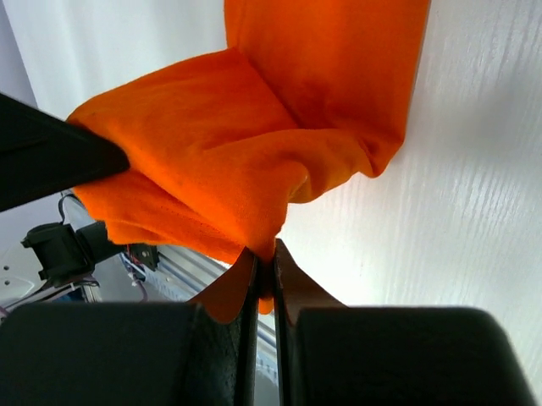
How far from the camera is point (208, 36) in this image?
0.268 meters

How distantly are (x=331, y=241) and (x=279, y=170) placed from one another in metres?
0.149

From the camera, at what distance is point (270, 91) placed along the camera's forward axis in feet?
0.724

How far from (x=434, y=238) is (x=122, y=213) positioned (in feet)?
0.588

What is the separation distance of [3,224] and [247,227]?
800 millimetres

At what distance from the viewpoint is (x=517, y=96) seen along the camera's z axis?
151 millimetres

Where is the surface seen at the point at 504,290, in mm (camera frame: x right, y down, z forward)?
(132, 50, 187)

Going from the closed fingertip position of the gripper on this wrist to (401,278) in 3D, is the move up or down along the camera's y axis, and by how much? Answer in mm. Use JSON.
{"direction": "down", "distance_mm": 35}

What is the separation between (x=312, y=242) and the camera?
0.904ft

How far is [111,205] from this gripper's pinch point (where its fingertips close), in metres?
0.079

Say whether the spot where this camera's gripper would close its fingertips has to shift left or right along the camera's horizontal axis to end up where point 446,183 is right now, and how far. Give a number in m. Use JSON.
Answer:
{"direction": "right", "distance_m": 0.101}

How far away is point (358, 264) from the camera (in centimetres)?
25.1

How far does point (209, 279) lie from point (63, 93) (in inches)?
15.39

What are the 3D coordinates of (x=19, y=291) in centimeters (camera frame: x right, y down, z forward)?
(-32.1, 11.3, 41.7)

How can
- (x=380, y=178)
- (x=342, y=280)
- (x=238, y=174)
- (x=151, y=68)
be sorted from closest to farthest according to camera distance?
(x=238, y=174), (x=380, y=178), (x=342, y=280), (x=151, y=68)

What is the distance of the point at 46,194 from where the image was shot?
0.147 meters

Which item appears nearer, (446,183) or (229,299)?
(229,299)

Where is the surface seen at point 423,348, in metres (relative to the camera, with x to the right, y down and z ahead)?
(0.014, 0.014, 0.030)

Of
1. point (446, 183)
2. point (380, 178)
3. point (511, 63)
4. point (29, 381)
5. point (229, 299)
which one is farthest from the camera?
point (380, 178)

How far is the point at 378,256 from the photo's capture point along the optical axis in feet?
0.777

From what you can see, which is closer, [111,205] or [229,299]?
[229,299]

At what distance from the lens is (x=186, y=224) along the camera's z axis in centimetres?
15.7

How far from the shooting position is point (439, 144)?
0.181m

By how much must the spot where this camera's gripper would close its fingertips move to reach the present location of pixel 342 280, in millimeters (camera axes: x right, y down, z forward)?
(60, 45, 120)

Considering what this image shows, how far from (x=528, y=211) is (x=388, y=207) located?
0.074 m

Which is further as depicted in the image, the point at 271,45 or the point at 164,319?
the point at 271,45
